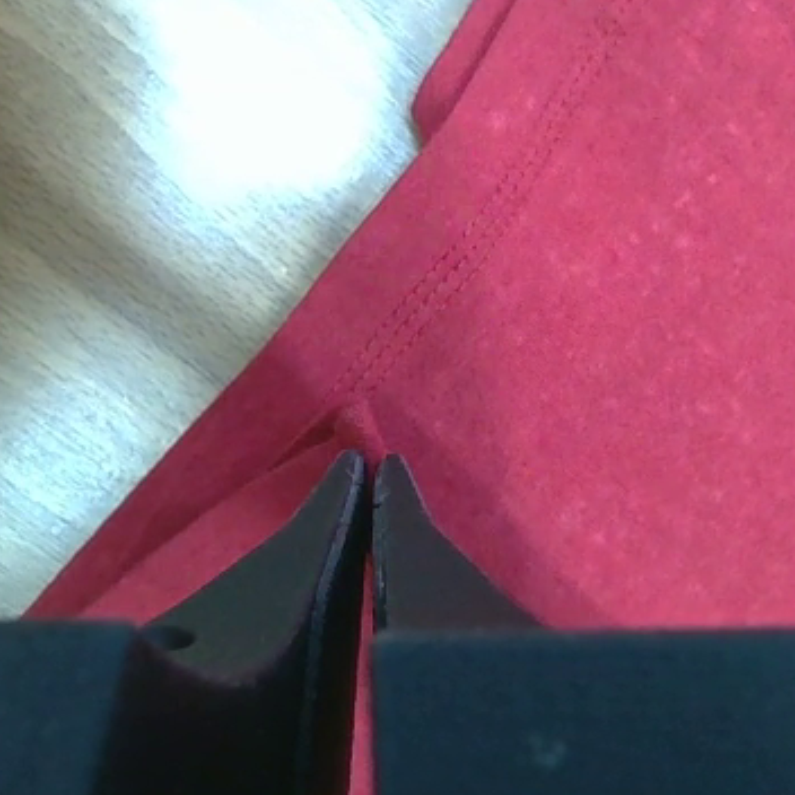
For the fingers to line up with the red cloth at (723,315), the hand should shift 80 mm to the right.
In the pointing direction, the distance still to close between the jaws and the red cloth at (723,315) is 59 mm.
